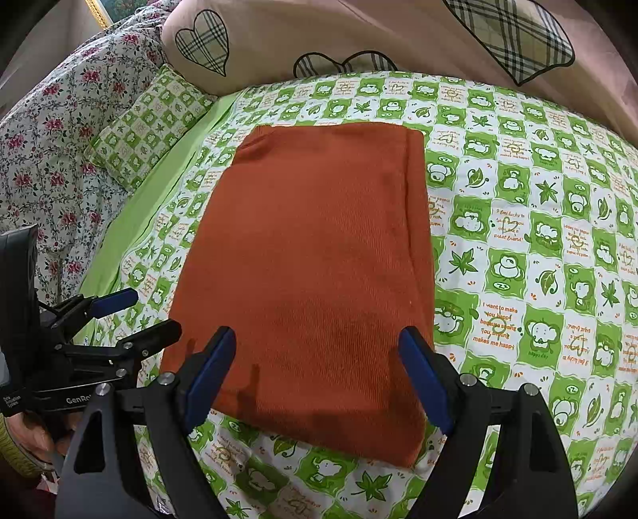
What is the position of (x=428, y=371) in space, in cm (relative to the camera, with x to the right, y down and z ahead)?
(4.1, 3.9, 7.9)

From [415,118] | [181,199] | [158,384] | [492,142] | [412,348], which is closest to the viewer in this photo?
[158,384]

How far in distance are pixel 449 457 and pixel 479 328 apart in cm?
13.5

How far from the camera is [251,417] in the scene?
14.8 cm

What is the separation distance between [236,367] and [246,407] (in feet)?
0.100

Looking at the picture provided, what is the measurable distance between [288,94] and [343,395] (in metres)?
0.432

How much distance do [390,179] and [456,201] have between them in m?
0.077

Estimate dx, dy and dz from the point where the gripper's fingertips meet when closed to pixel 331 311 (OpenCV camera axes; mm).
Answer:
(8, -8, 25)

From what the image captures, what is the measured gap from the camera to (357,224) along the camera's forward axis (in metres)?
0.170

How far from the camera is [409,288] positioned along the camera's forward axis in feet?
0.478

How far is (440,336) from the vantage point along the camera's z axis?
160 millimetres

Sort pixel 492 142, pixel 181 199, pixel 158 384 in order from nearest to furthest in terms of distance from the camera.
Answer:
pixel 158 384, pixel 492 142, pixel 181 199

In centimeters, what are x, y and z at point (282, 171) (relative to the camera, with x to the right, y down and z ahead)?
(-3.4, -9.1, 22.6)

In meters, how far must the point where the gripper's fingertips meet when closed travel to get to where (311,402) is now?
0.050

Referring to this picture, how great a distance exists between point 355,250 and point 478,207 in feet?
0.430

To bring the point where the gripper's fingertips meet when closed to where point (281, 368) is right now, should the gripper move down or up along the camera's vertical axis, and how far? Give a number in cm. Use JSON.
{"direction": "down", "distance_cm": 3.1}

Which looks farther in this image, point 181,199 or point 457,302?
point 181,199

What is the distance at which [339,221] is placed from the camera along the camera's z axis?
175 millimetres

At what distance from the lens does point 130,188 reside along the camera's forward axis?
471 millimetres

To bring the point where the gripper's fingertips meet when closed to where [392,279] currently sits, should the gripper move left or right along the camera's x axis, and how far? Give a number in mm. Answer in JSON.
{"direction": "right", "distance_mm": 46}

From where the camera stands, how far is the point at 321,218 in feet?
0.596

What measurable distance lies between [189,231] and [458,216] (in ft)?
1.066

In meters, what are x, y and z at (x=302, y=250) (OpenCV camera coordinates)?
(-0.011, -0.011, 0.177)

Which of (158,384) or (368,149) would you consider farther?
(368,149)

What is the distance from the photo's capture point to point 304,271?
0.170 metres

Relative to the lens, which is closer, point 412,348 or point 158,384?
point 158,384

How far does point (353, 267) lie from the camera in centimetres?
16.0
